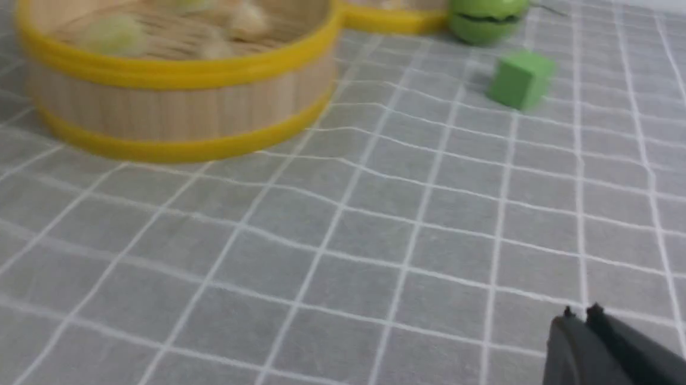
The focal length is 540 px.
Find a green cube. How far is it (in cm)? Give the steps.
Position in the image: (519, 79)
Edge pixels: (509, 107), (532, 52)
Apparent size = √((532 - 509)² + (107 - 52)²) = 60 px
Physical size ≈ 4.7 cm
Distance = focal length · physical size / apparent size = 540 · 4.7 / 60 = 42.3 cm
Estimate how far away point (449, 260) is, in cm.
30.3
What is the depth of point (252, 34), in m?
0.441
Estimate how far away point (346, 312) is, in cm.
27.0
